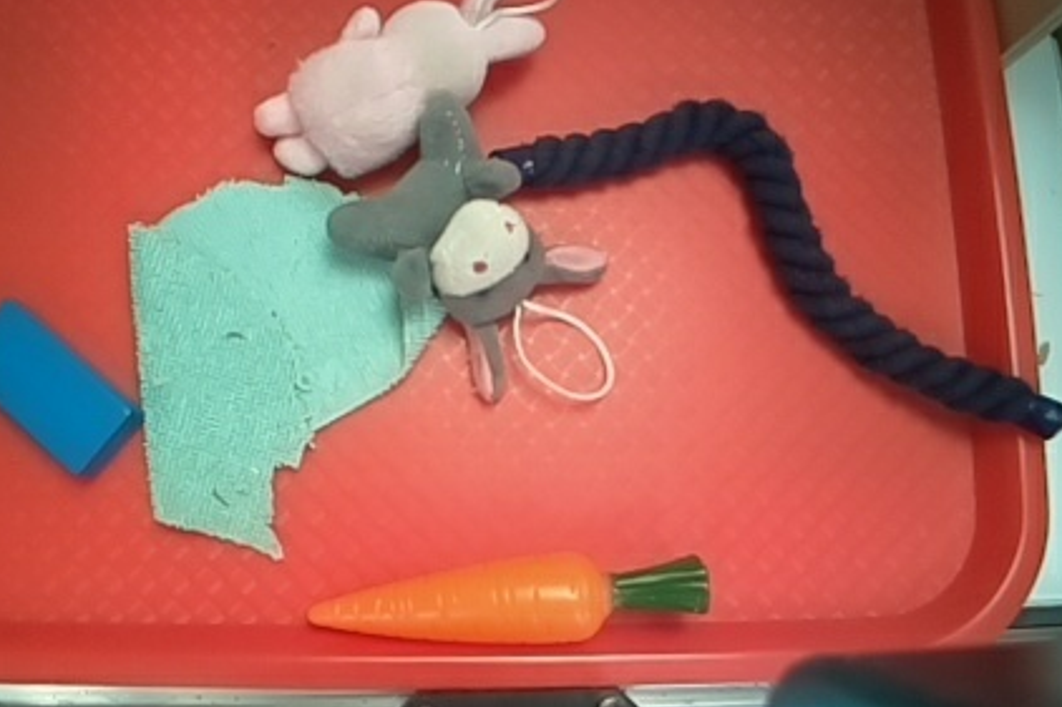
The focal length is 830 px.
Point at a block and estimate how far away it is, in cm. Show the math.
Pixel: (49, 386)
Opposite edges: (17, 424), (79, 355)
Size in the image = √((79 − 17)² + (424 − 355)²) = 93 px
Real size ≈ 3.0 cm
Distance = focal length × real size ÷ size in the image = 830 × 3.0 ÷ 93 = 26.8 cm
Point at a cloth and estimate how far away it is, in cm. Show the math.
Pixel: (245, 353)
Opposite edges: (131, 275), (338, 417)
Size in the image = √((338 − 131)² + (417 − 275)²) = 251 px
Real size ≈ 8.4 cm
Distance = focal length × real size ÷ size in the image = 830 × 8.4 ÷ 251 = 27.8 cm
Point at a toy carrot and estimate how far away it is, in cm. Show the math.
Pixel: (494, 597)
Opposite edges: (333, 601), (710, 601)
Size in the image = 710 − 333 = 377 px
Real size ≈ 12.0 cm
Distance = focal length × real size ÷ size in the image = 830 × 12.0 ÷ 377 = 26.4 cm
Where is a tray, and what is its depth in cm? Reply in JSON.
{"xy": [897, 132], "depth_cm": 29.4}
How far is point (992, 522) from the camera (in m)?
0.279
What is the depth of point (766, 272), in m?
0.287
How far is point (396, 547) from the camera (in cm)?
27.7
